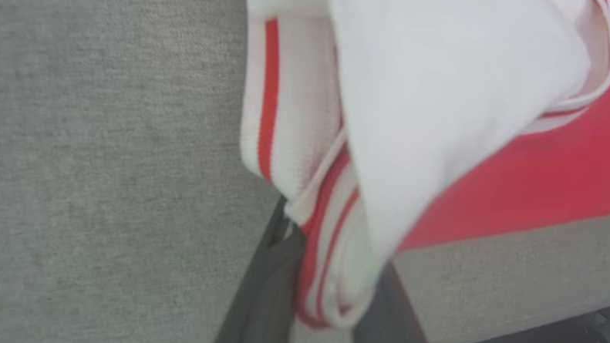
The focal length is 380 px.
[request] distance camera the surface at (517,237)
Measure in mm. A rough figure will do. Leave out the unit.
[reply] 192
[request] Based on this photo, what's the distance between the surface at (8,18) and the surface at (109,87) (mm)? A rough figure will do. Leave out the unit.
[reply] 42
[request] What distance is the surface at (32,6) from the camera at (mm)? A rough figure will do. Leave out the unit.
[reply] 144
